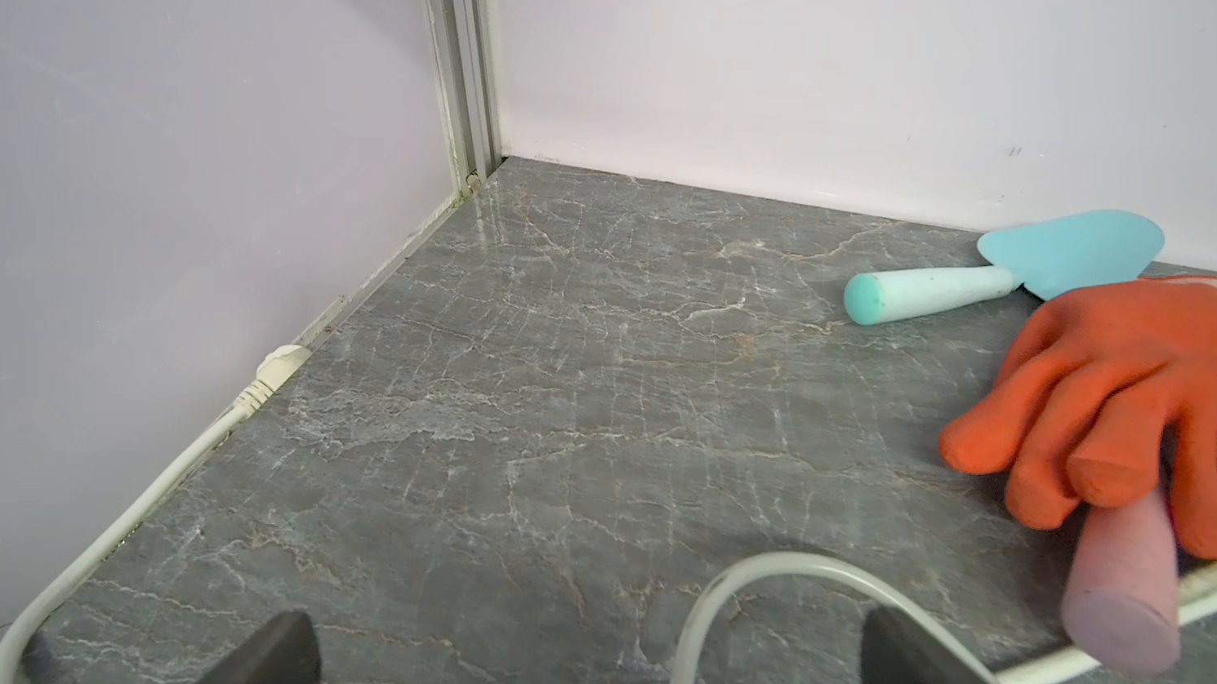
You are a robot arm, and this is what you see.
Q: Pulling the blue trowel to centre it in the picture: is the leading edge its left or right side?
A: left
Q: Turned upside down by a half turn, would the image show the blue trowel in its right half?
A: no
Q: Pulled directly away from the camera, would the blue trowel lead the way ahead of the pink handle?
A: yes
Q: If the camera may only move in a straight line, which of the pink handle or the blue trowel is the shorter trip to bump?
A: the pink handle
Q: Which of the orange glove or the pink handle has the larger y coordinate if y increases downward in the image?
A: the pink handle
Q: If the camera turned toward the orange glove and badly overshot, from which edge of the view would the orange glove leave, right or left?
A: left
